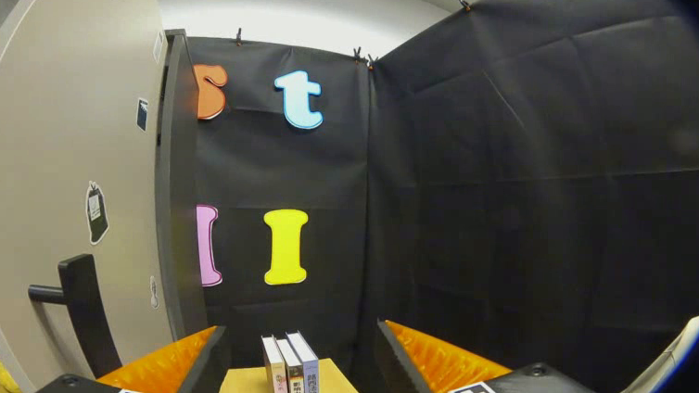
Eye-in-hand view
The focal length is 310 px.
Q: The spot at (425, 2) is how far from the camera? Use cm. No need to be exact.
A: The spot at (425, 2) is at a depth of 147 cm.
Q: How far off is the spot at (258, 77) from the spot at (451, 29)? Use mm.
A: Measured point to point, the spot at (451, 29) and the spot at (258, 77) are 644 mm apart.
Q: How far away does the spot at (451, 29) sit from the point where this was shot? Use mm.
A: The z-distance from the camera to the spot at (451, 29) is 704 mm.
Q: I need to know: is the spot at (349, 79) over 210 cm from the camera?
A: no
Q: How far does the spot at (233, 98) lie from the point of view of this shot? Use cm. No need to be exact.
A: From where the picture was taken, the spot at (233, 98) is about 84 cm away.
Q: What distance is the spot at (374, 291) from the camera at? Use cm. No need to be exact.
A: In this image, the depth of the spot at (374, 291) is roughly 97 cm.
